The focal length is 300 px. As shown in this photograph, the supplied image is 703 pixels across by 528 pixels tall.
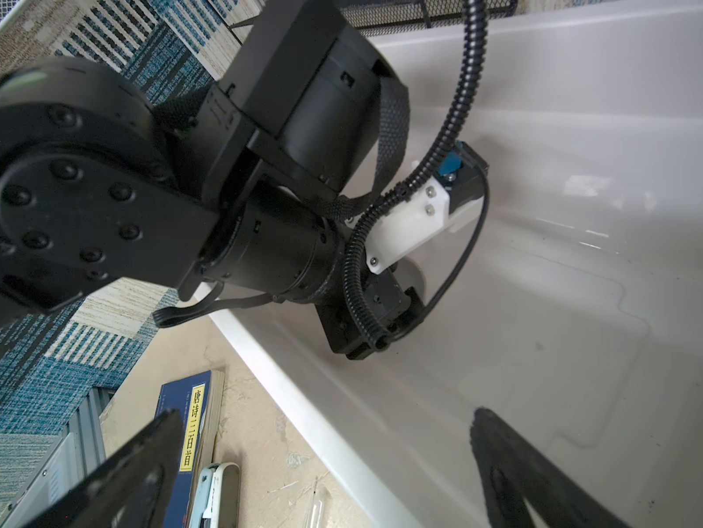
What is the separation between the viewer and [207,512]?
299 mm

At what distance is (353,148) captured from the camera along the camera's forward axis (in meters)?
0.138

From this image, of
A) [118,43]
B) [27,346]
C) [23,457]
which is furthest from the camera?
[23,457]

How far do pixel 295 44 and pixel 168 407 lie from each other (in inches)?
18.45

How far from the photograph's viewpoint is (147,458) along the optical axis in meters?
0.073

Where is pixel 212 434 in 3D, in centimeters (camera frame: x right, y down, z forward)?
(-17.5, 19.9, 35.9)

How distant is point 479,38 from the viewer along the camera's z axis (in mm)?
123

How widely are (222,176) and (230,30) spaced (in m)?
0.412

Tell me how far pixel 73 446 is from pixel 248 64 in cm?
69.8

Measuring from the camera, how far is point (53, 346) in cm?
47.3

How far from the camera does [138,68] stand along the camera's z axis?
42.4 centimetres

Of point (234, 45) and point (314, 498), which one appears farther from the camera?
point (234, 45)

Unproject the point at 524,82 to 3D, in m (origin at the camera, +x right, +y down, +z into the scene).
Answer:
(0.106, -0.105, 0.192)

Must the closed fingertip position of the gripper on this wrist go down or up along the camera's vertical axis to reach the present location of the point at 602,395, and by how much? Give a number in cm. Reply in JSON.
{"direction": "down", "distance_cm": 3.7}

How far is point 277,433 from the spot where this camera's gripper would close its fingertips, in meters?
0.276

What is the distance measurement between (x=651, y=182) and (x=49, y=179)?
296mm

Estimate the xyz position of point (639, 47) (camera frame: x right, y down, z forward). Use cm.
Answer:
(13.5, -9.5, 15.0)

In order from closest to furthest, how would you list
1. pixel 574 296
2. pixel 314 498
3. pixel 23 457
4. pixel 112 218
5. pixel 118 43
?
1. pixel 112 218
2. pixel 574 296
3. pixel 314 498
4. pixel 118 43
5. pixel 23 457

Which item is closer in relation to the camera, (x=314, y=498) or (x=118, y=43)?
(x=314, y=498)

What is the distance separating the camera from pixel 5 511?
0.506m

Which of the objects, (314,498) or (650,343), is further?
(314,498)

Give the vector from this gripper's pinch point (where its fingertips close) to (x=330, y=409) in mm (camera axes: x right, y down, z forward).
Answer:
(-2, 15, 45)

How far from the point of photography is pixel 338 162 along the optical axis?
137 mm

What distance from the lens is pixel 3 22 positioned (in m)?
0.293

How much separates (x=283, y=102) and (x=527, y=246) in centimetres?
25.6

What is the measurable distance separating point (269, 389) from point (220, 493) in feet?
0.789

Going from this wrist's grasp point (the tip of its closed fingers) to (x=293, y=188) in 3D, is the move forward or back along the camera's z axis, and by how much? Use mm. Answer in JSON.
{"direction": "forward", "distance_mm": 41}
